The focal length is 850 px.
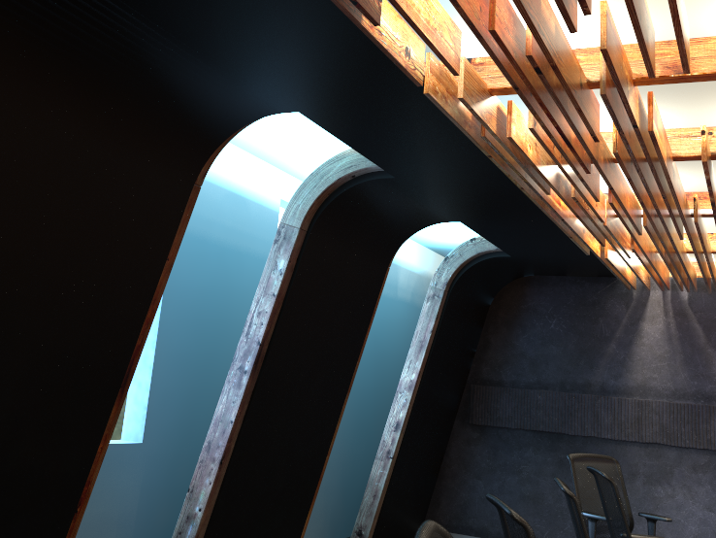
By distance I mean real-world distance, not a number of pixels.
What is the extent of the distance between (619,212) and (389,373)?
17.5 feet

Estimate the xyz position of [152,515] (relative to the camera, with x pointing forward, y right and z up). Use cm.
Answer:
(663, -154, -182)

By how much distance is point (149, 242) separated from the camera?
4.69m

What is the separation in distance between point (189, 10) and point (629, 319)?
769 centimetres

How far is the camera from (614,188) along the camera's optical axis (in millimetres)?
5364

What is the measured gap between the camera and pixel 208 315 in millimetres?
7194

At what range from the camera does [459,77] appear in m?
3.89

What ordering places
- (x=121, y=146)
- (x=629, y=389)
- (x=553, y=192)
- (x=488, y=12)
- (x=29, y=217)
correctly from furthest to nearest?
(x=629, y=389), (x=553, y=192), (x=121, y=146), (x=29, y=217), (x=488, y=12)

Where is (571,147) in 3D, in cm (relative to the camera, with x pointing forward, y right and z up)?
(450, 113, 64)

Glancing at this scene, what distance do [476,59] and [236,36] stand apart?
4.30 ft

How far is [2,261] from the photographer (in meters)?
3.85

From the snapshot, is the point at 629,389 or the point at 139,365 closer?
the point at 139,365

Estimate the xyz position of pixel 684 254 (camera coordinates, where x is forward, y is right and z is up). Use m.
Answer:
(7.99, 2.99, 0.14)

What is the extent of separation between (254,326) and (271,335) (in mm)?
139

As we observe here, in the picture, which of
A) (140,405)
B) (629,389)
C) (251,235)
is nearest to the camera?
(140,405)

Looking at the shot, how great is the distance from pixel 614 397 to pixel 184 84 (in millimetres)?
7158

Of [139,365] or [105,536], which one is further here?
[139,365]

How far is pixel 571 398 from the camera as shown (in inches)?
395

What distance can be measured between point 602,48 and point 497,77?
1.04 m

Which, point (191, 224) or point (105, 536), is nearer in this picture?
point (105, 536)

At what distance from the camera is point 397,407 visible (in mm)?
9141

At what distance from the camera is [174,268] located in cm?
674

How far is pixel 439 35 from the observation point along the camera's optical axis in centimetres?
336
